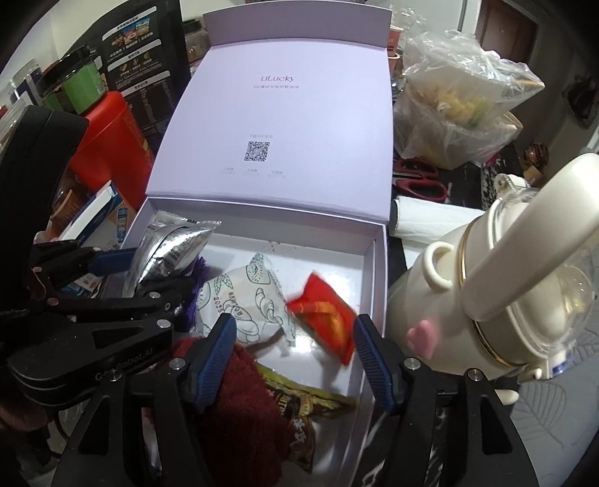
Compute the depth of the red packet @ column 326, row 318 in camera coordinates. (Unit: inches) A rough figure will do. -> Estimated at 6 in.
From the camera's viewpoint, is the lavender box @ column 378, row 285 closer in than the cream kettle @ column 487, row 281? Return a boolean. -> False
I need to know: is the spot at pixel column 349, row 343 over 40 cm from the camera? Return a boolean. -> False
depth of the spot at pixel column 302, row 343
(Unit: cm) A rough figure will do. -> About 18 cm.
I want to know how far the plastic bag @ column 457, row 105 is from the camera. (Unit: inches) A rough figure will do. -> I'd estimate 7 in.
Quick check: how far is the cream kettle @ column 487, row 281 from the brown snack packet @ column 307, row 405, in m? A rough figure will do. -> Straight line: 0.11 m.
